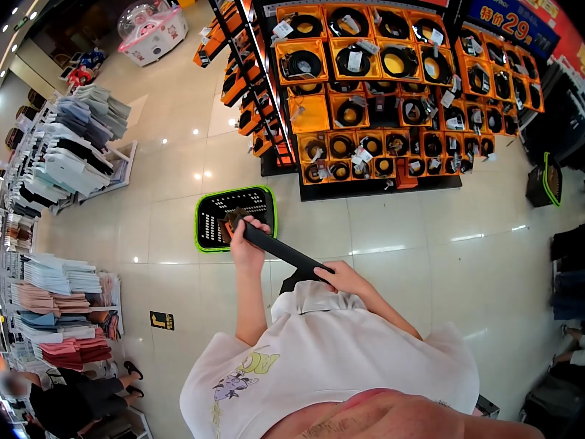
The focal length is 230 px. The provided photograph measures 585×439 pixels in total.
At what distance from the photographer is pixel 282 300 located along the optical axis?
0.69 m

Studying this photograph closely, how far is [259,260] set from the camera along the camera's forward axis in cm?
49.4

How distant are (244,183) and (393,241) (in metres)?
1.25

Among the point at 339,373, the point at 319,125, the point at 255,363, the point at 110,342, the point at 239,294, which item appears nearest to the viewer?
the point at 339,373

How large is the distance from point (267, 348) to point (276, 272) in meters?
1.38

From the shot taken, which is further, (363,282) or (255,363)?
(363,282)

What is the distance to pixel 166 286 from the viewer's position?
173.2 cm

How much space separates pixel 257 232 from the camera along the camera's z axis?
0.50 m

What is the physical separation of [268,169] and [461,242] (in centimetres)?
169.0

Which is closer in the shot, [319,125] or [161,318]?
[319,125]

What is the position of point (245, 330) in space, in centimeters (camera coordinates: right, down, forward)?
(-10.6, 24.8, 45.5)

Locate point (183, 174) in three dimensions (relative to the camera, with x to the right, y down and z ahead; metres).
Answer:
(-1.050, -0.439, 1.967)

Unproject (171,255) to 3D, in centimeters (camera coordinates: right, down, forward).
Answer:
(-109.6, 33.1, 182.1)

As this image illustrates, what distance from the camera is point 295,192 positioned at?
5.692ft

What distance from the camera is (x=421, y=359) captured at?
0.24m

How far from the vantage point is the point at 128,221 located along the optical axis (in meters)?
1.91

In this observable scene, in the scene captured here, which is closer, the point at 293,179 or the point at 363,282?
the point at 363,282

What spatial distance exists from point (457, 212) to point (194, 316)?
2358 mm

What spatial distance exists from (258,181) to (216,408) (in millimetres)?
1711

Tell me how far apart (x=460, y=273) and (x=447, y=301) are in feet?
0.84

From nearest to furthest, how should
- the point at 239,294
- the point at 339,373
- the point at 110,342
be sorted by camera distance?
the point at 339,373
the point at 239,294
the point at 110,342

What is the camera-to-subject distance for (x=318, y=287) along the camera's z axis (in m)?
0.67

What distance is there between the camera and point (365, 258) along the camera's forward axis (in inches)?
60.95
